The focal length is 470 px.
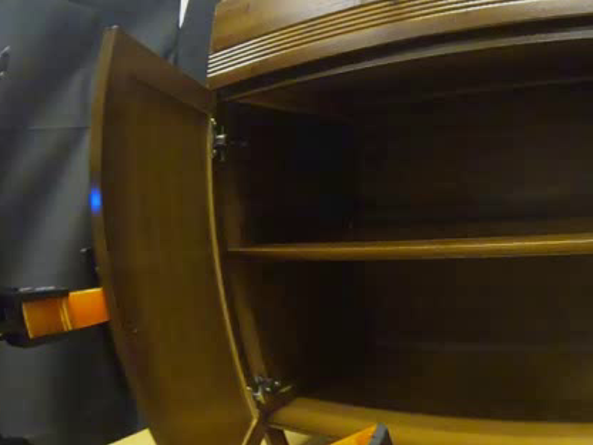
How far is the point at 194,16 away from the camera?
1453 mm

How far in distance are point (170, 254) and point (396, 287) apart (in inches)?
20.94

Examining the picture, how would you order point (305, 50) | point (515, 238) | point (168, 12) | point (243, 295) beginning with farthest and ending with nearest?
point (168, 12), point (243, 295), point (305, 50), point (515, 238)

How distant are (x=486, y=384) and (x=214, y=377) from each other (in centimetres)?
42.1

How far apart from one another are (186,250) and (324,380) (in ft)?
1.306

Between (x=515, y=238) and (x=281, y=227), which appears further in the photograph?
(x=281, y=227)

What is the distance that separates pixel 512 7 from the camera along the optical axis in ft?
1.202

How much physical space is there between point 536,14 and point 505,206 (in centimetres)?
45.5

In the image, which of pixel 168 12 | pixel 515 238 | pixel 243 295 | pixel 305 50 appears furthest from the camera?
pixel 168 12

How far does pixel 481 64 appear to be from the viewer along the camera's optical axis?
0.466 metres

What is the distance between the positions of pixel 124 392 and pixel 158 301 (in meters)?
1.058

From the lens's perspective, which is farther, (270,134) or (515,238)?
(270,134)

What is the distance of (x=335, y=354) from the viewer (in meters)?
0.842

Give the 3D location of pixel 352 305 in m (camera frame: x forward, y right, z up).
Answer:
(0.913, 0.109, -0.192)

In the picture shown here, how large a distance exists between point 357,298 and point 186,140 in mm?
535

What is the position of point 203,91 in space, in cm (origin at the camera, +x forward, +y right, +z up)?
(59.8, -14.0, 19.4)

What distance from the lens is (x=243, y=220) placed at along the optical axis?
0.676 m

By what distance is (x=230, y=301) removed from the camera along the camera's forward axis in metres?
0.630

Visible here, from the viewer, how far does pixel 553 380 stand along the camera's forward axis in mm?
591

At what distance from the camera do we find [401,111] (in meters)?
0.843

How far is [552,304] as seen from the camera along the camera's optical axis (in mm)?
704

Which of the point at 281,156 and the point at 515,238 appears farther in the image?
the point at 281,156

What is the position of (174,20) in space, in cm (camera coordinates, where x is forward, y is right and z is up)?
(148.9, -51.7, 79.0)
